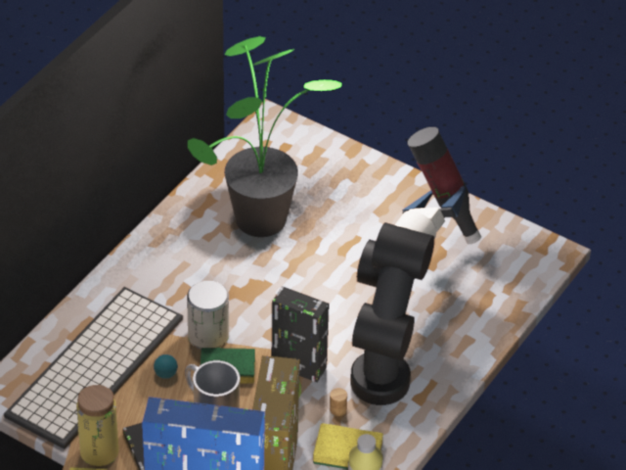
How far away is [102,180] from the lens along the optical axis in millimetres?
4357

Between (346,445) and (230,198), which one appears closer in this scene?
(346,445)

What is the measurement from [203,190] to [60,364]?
51.2 cm

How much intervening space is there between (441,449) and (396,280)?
1.064 metres

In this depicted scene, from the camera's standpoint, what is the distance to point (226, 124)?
559.1cm

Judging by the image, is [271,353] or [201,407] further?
[271,353]

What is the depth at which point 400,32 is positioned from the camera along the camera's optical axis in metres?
5.841

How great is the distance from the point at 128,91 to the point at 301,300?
60.2 centimetres

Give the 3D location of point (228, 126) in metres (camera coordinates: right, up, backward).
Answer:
(-0.205, 0.261, -5.586)

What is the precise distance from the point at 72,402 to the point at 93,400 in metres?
0.174

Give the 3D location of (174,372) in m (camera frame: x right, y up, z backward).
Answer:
(-0.242, -0.240, -4.036)

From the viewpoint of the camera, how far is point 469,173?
548.9 centimetres

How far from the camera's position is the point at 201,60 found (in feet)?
14.770

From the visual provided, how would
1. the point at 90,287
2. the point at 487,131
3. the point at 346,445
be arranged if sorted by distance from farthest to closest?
the point at 487,131, the point at 90,287, the point at 346,445

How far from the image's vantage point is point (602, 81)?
225.47 inches

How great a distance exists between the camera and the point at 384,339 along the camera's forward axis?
3.919 m

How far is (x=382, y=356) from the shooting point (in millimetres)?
3960
